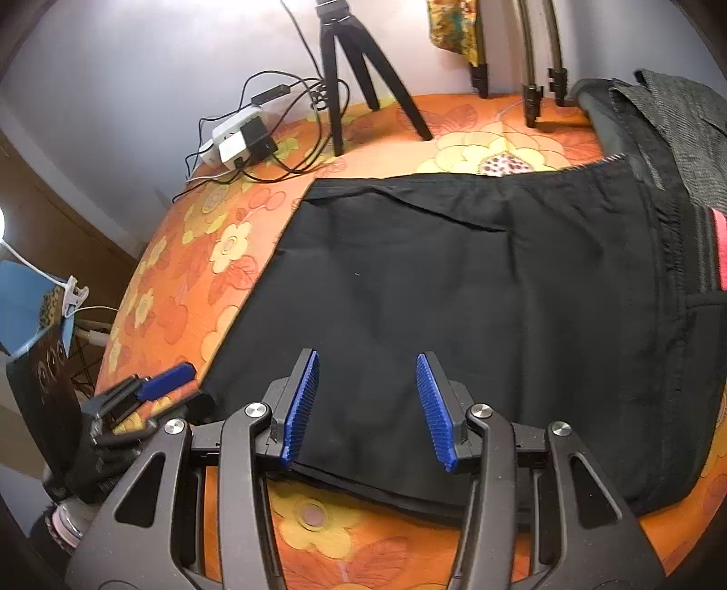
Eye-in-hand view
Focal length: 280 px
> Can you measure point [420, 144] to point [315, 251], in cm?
16.0 cm
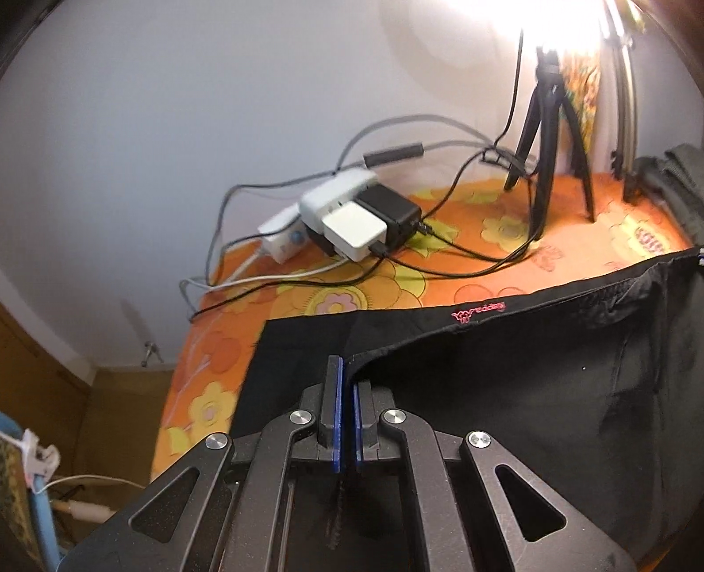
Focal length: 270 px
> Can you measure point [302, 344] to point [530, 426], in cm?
18.7 cm
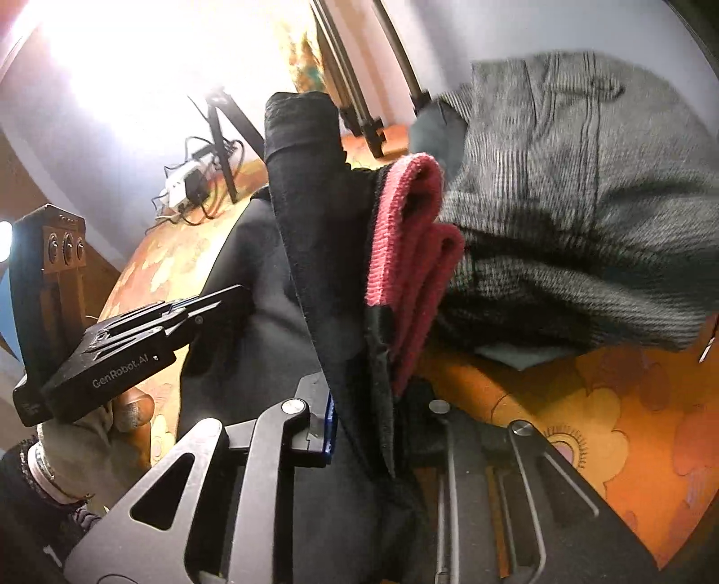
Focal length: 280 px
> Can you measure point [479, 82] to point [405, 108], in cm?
16.5 cm
